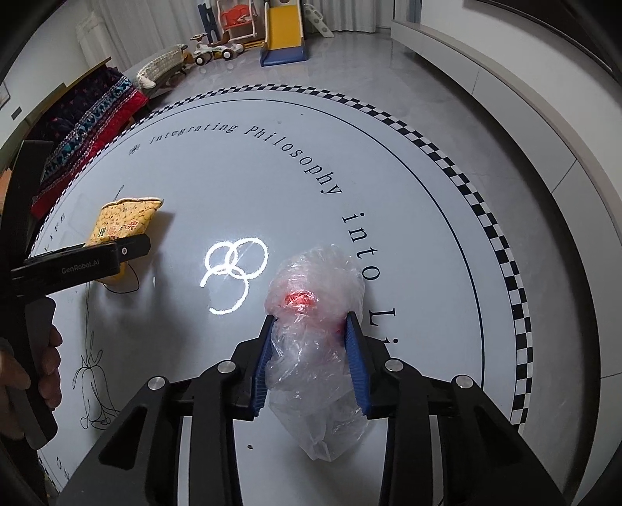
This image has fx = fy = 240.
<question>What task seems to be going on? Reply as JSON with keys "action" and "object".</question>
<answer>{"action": "gripping", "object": "clear plastic wrapping with something red inside"}</answer>
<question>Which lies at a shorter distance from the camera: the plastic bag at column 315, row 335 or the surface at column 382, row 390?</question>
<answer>the surface at column 382, row 390</answer>
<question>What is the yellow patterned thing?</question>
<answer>A small yellow packet or pouch</answer>
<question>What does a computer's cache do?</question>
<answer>Keeps often-used data quick to reach</answer>
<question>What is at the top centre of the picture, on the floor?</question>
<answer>A yellow and blue children's slide</answer>
